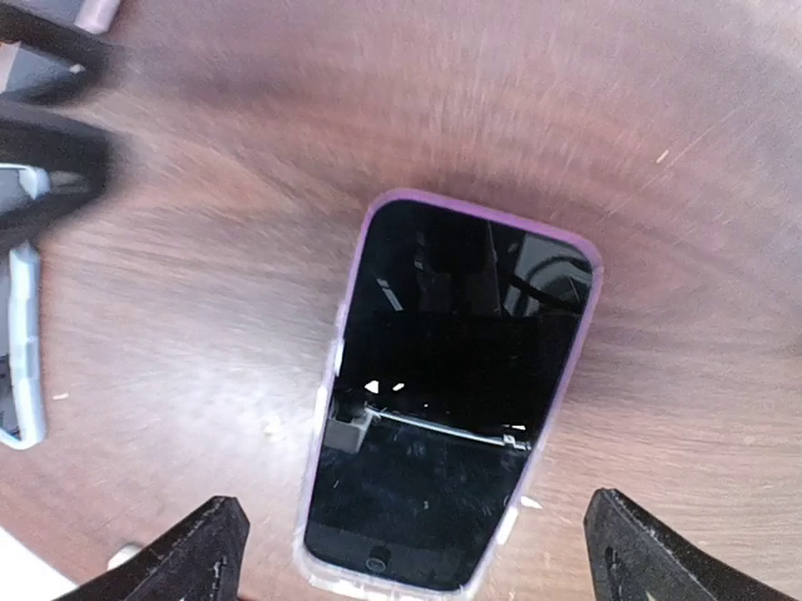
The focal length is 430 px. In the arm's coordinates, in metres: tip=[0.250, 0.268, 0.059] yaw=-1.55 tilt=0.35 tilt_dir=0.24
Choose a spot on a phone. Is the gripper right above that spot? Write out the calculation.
Phone: pixel (464, 318)
Spot straight below the gripper: (423, 454)
Gap right in the picture ~ 0.013 m
Gap up in the picture ~ 0.045 m
Picture right, in the arm's axes = (cos(yaw), sin(yaw)) = (cos(-1.55), sin(-1.55)) = (0.021, -1.000)
Picture up, in the arm's axes = (-sin(yaw), cos(yaw)) = (1.000, 0.021)
Move = gap right * picture right + gap up * picture up = 0.013 * (0.021, -1.000) + 0.045 * (1.000, 0.021) = (0.045, -0.012) m
New position = tip + move = (0.250, 0.268) + (0.045, -0.012) = (0.295, 0.256) m
Distance to move = sqrt(0.045**2 + (-0.012)**2) = 0.047 m
Lined up (within 0.02 m)? 0.047 >= 0.02, so no
